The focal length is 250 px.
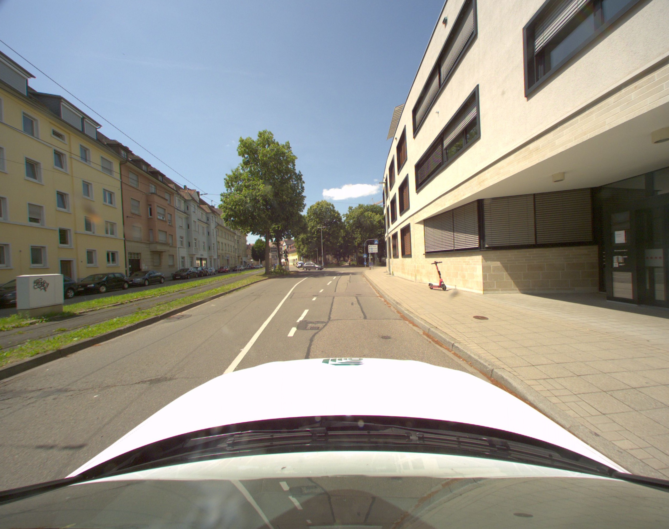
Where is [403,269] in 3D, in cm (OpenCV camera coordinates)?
(466, 45, 1823)

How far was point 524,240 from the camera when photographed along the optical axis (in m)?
8.56

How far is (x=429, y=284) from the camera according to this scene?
1124 centimetres

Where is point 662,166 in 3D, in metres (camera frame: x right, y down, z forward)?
(8.09, -2.39, 6.26)

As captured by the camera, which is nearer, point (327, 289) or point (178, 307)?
point (178, 307)

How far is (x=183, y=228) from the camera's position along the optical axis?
43.3 meters

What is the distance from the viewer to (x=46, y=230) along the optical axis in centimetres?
1852

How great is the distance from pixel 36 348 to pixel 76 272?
2293 cm

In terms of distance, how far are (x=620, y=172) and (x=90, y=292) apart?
2707cm

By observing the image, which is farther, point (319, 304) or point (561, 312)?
point (319, 304)

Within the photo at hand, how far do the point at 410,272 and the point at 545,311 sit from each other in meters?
10.3

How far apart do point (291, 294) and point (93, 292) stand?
1538 centimetres

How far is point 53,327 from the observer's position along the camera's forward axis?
747 centimetres

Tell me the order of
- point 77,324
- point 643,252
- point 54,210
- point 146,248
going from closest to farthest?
point 643,252, point 77,324, point 54,210, point 146,248

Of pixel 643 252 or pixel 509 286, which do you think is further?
pixel 509 286

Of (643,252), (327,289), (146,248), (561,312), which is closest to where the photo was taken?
(561,312)

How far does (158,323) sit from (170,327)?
1.11 metres

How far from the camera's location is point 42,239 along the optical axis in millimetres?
18234

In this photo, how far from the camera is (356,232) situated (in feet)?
207

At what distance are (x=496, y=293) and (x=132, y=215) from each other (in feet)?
120

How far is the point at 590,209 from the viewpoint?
802cm

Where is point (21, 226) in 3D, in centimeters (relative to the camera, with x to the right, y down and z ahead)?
(-2135, -239, 1682)

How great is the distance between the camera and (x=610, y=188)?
8.21m
